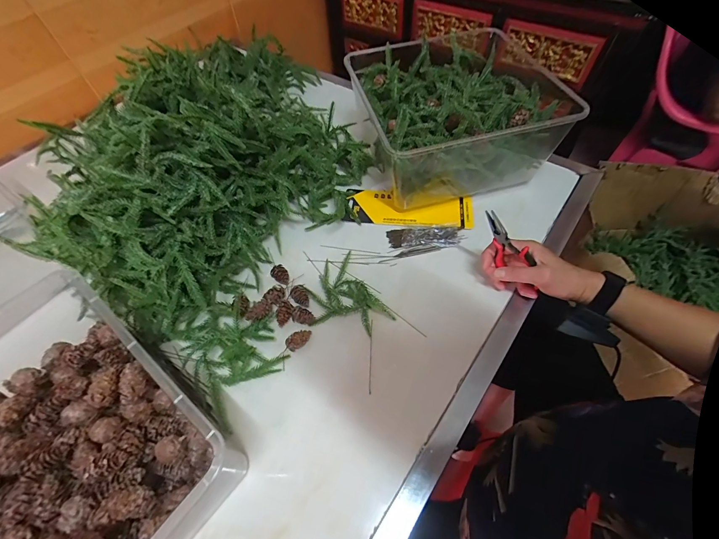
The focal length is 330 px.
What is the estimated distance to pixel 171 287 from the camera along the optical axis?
432 millimetres

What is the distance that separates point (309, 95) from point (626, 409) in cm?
84.2

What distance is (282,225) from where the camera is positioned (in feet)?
1.85

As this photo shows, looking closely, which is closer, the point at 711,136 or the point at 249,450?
the point at 249,450

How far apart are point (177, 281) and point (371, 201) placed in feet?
1.10

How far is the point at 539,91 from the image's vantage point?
51.8 cm

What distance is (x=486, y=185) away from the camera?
55.7cm

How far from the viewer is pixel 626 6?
64.5 cm

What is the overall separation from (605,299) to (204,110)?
1.985 ft

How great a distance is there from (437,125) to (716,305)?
938 mm

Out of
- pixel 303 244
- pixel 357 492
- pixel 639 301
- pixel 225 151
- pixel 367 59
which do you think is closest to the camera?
pixel 357 492

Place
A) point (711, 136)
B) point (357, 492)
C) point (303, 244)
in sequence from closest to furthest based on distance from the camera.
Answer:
point (357, 492) → point (303, 244) → point (711, 136)

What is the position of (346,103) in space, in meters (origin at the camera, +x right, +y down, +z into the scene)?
(-0.032, -0.412, 0.808)

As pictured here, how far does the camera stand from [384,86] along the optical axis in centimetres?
57.6

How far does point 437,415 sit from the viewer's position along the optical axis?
391mm

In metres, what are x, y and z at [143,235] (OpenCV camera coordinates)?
(-0.268, -0.042, 0.404)

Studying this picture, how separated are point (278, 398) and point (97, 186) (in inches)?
14.41

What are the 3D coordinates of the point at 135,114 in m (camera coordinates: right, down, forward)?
(-0.311, -0.215, 0.452)

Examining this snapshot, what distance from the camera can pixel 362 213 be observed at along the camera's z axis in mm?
567

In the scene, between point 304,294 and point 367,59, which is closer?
point 304,294

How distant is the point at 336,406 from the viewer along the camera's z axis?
0.40m

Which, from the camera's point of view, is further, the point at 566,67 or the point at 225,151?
the point at 566,67

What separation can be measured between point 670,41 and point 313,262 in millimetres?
1151
